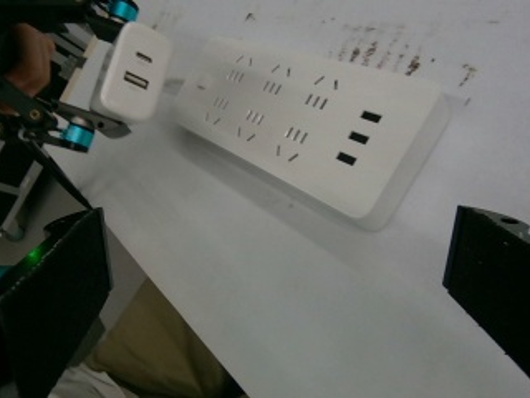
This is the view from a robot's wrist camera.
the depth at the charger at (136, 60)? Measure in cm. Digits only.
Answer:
17.7
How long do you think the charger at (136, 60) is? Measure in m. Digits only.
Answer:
0.047
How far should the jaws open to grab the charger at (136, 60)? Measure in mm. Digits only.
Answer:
30
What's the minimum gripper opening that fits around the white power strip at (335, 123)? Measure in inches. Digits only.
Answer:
3.3
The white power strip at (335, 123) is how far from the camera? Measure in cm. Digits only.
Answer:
22.1
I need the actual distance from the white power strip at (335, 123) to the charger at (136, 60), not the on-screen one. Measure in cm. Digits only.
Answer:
12.0
